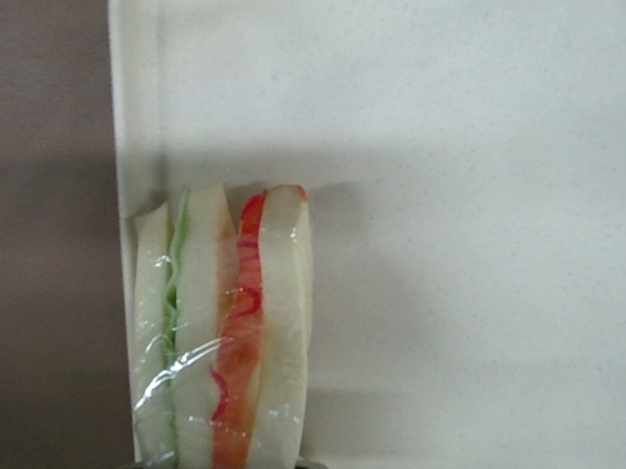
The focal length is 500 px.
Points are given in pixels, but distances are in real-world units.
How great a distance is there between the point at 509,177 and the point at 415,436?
9.9 cm

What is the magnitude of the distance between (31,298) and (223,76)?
113 mm

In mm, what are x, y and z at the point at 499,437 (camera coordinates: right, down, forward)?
(68, 74, 183)

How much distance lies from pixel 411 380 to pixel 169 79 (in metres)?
0.133

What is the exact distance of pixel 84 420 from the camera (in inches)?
7.82

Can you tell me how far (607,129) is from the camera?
0.508 feet

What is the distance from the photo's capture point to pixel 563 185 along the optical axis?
16.0cm

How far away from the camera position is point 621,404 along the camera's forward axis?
0.577 ft

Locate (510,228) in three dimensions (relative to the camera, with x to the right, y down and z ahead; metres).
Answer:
(0.064, -0.002, 0.164)

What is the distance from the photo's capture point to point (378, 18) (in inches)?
5.98

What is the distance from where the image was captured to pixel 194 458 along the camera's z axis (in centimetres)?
10.9

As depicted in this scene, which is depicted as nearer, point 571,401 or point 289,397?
point 289,397

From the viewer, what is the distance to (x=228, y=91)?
0.525 feet

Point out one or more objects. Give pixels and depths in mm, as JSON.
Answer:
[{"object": "sandwich", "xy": [219, 365], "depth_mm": 116}]

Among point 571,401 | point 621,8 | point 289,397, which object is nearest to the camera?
point 289,397

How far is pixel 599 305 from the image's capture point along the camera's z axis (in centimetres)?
16.8

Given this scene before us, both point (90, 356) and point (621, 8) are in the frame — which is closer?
point (621, 8)

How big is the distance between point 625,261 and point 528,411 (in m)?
0.062
